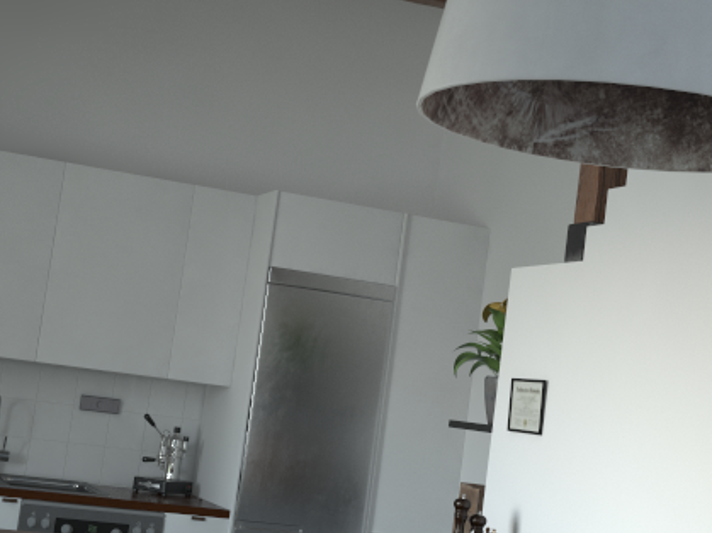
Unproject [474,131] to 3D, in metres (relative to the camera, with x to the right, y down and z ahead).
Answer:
(0.22, -0.25, 2.77)

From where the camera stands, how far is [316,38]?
773cm

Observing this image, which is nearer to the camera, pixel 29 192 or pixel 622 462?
pixel 622 462

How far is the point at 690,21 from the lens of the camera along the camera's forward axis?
220 cm

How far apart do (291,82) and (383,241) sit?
1.16m

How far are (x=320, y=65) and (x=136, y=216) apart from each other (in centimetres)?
141

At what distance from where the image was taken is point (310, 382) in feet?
22.4

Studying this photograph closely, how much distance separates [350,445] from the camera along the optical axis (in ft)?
22.5

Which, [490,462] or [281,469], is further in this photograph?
[281,469]

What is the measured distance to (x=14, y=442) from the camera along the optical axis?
7.13 meters

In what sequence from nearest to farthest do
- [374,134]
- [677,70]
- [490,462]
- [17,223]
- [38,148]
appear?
[677,70]
[490,462]
[17,223]
[38,148]
[374,134]

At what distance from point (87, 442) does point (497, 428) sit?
8.72ft

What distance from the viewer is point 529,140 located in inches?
112

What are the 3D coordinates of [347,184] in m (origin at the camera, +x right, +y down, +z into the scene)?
(-0.04, -0.42, 7.75)

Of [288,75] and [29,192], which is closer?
[29,192]

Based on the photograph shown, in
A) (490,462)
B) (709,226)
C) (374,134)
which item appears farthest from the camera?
(374,134)

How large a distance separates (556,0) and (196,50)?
5422mm

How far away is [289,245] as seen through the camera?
6.84 meters

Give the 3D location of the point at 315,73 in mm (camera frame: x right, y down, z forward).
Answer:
(-208, -988, 7719)

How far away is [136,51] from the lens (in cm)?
741

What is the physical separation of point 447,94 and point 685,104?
47cm

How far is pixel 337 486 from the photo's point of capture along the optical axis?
684 centimetres

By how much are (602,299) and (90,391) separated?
3303mm
